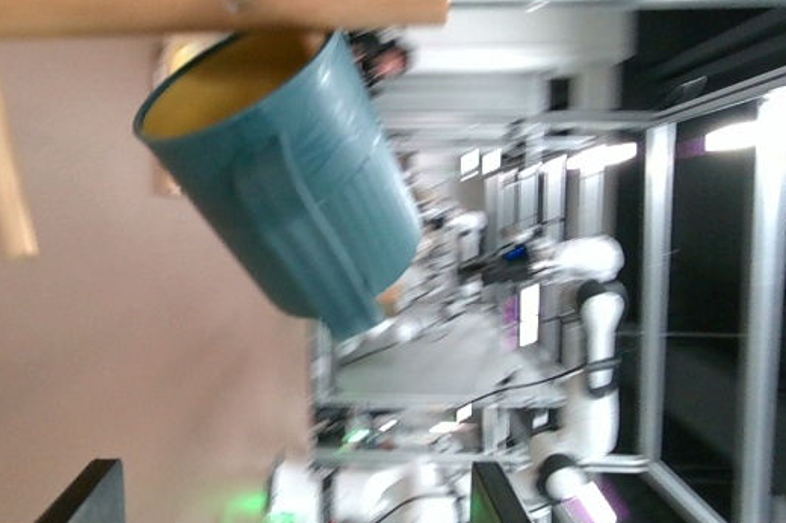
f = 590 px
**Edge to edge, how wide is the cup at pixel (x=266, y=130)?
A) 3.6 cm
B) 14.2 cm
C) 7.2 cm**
C

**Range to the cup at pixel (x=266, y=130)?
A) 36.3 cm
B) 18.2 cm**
B

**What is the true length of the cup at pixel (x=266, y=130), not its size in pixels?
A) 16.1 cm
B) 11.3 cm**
B

